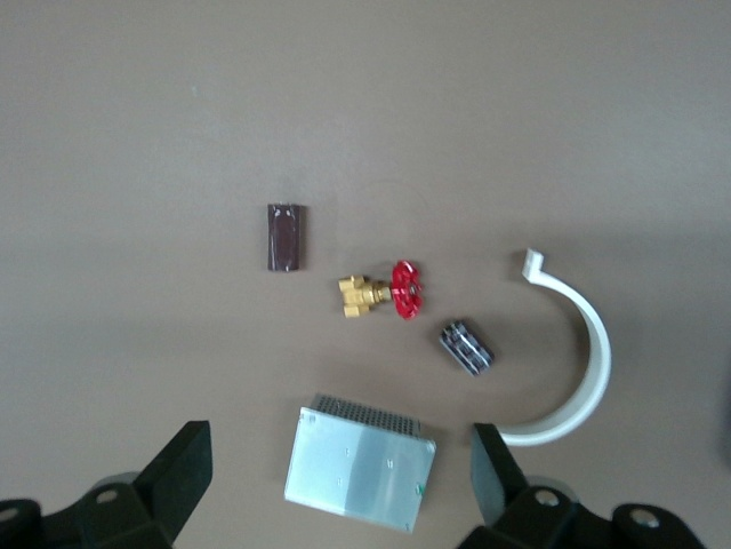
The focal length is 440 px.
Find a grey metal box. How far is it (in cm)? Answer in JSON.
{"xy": [361, 460], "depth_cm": 41.6}
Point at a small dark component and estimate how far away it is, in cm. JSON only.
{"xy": [458, 340], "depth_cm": 39.9}
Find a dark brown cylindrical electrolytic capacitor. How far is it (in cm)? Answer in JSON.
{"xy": [286, 216], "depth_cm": 40.2}
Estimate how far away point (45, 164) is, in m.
0.439
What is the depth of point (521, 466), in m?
0.440
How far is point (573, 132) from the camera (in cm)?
38.2
